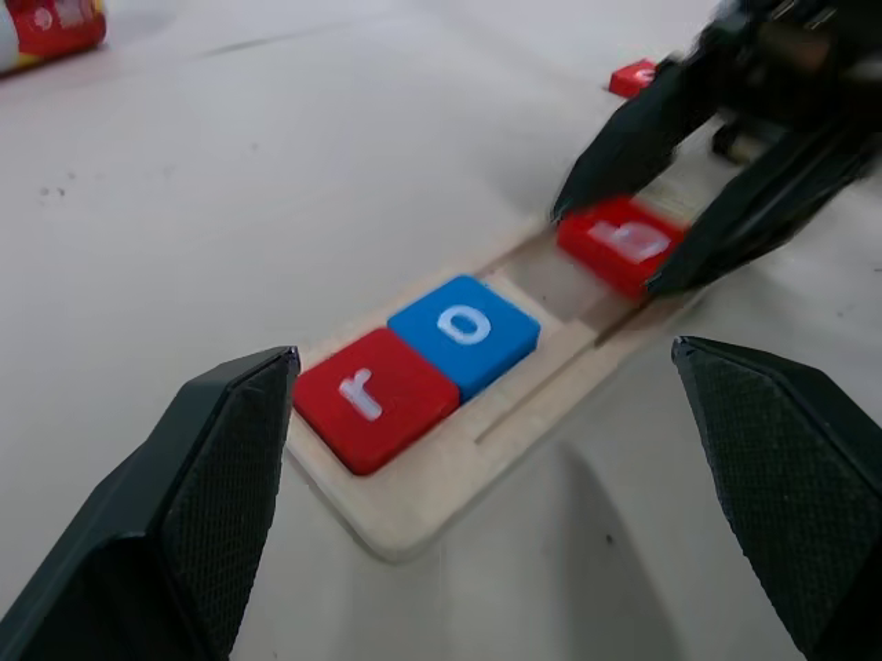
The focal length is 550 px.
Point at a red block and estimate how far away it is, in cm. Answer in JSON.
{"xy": [375, 395], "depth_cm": 13.0}
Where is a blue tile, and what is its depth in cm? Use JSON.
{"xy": [463, 327], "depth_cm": 14.4}
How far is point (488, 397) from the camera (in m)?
0.14
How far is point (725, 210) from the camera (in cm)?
13.5
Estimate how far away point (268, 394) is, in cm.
8.7
